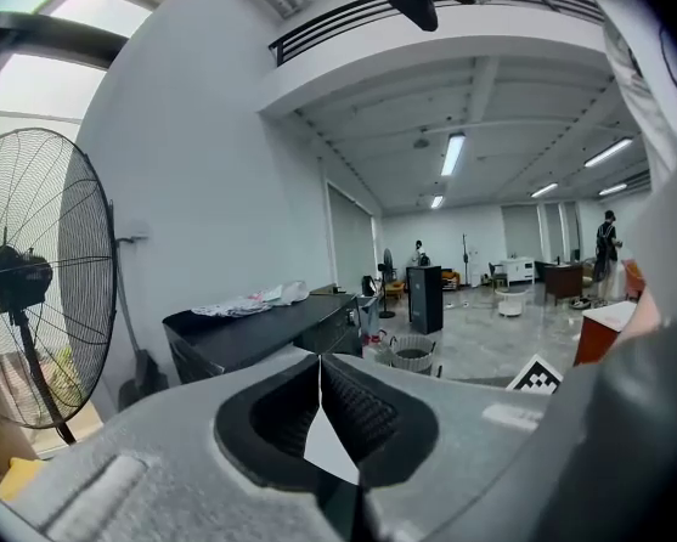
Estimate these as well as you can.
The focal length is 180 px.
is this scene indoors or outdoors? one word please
indoors
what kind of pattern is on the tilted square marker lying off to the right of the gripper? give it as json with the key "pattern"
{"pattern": "black and white checkered"}
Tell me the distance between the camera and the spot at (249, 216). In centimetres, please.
117.5cm
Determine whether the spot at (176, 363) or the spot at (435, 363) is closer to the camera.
The spot at (176, 363)
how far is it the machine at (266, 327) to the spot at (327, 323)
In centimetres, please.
17.2cm
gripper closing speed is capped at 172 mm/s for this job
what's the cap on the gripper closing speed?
172 mm/s
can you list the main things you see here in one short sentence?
there's a big fan, a dark cabinet with cloth on it, a tall black cabinet, a basket, some desks and chairs, ceiling lights and a couple of people.
